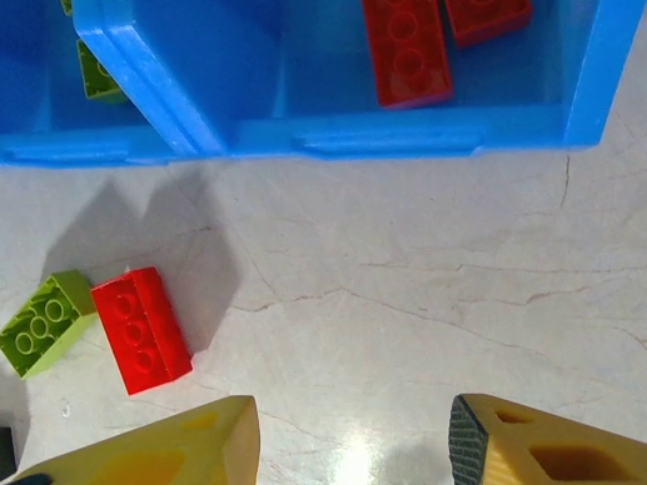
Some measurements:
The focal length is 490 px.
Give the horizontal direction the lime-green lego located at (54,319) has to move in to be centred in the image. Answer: right
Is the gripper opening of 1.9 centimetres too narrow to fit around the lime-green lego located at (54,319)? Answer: yes
